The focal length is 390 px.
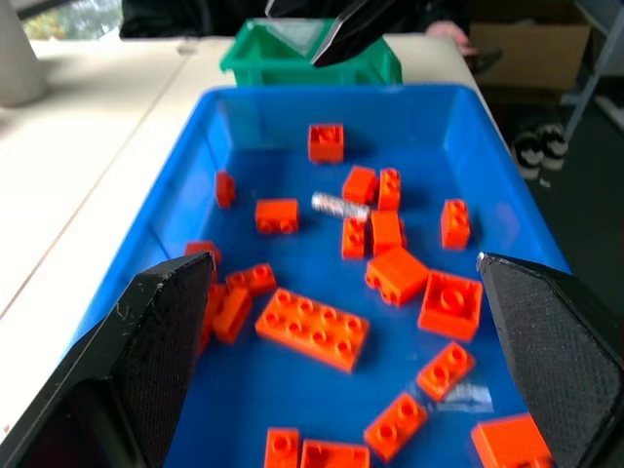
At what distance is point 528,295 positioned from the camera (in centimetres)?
7.7

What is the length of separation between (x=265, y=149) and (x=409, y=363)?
0.748ft

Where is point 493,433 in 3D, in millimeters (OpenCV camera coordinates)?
(80, 87, 168)

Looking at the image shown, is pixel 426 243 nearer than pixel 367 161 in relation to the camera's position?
Yes

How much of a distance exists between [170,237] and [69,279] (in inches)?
3.53

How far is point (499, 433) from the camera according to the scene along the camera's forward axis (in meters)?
0.167

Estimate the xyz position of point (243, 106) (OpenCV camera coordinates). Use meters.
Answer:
(-0.059, -0.113, 0.329)

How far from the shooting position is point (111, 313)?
6.4cm

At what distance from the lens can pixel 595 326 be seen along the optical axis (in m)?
0.061

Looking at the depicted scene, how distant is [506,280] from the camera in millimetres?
86

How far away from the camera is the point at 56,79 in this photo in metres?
0.497

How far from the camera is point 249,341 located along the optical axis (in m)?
0.216

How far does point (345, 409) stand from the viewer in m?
0.189

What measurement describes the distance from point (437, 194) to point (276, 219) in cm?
12.8

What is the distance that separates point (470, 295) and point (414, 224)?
0.252 ft

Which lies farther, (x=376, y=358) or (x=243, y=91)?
(x=243, y=91)

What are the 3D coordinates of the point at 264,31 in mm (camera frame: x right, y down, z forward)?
(-51, -221, 408)

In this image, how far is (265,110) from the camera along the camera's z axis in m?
0.331

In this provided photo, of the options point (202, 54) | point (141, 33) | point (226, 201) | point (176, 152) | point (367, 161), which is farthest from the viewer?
point (141, 33)

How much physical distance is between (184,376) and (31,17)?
1.150m

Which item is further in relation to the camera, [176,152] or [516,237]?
[176,152]

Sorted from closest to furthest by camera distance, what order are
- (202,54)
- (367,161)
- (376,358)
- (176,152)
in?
(376,358)
(176,152)
(367,161)
(202,54)

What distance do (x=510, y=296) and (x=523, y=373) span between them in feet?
0.053
